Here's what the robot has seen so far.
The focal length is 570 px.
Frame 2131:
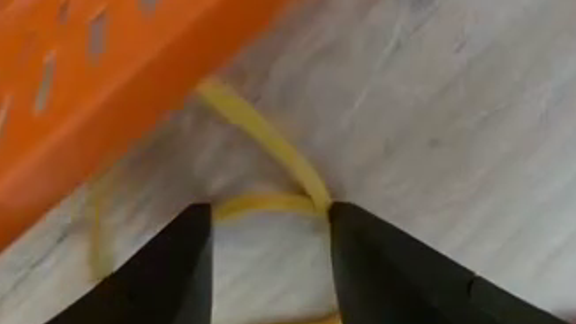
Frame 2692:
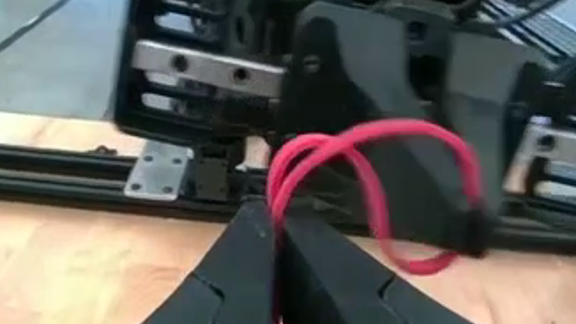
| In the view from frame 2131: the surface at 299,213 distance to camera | 4.3 inches |
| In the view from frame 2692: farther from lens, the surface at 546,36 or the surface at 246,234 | The surface at 546,36 |
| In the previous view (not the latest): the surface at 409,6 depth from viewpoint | 3.8 inches |
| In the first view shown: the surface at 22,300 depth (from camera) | 4.2 inches |
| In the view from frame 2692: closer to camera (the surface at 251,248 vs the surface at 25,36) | The surface at 251,248 |
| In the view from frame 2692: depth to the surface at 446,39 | 7.0 inches |
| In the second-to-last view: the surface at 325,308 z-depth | 4.6 inches |
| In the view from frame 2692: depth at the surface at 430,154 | 5.0 inches |
